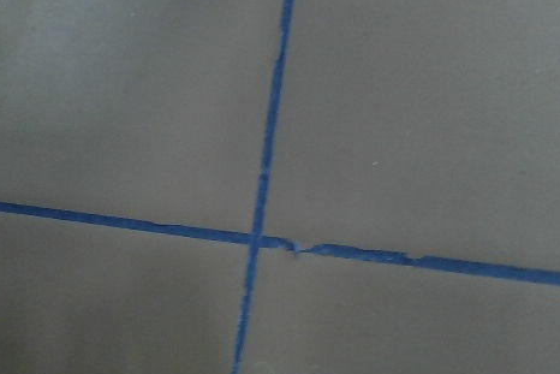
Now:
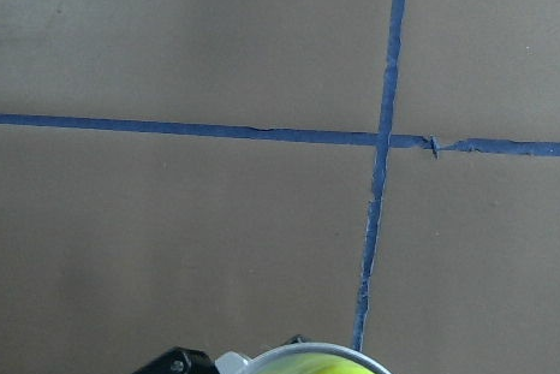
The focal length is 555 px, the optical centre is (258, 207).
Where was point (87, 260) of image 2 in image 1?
[20, 328]
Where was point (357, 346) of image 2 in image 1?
out of view
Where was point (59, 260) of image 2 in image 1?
out of view
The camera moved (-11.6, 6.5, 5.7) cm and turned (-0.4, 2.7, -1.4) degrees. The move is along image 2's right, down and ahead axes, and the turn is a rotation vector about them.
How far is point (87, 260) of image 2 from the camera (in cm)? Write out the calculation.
In image 1: (20, 328)
Lens distortion: small
Corrected for the turn = (20, 328) rotated by (0.4, -2.7, 1.4) degrees = (-14, 320)
Shift in x = -14 - 87 = -101 px
Pixels from centre = -14 - 258 = -272 px
Depth = (focal length * move right - pixels from centre * move ahead) / shift = (555 * (-11.6) - (-272) * 5.7) / (-101) = (-6438 - (-1550.4)) / (-101) = -4887.6 / (-101) = 48.4 cm
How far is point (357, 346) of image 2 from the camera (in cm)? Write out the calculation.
In image 1: out of view, so can't triangulate
Depth by eye ≈ 40.4 cm
